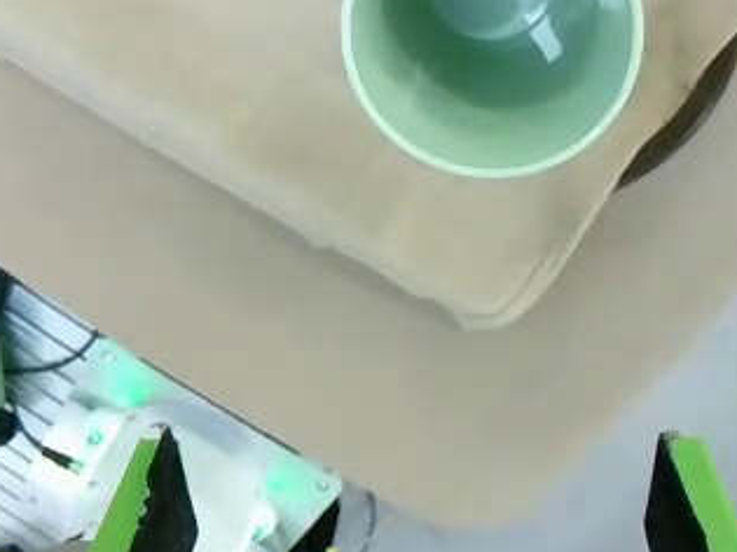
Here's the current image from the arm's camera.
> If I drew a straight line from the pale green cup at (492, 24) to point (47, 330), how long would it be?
490 mm
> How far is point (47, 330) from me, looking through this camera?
697 mm
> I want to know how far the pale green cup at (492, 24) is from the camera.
379 mm
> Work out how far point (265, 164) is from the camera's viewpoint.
415 mm
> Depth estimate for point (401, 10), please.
316 mm
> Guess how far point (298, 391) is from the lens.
503 mm
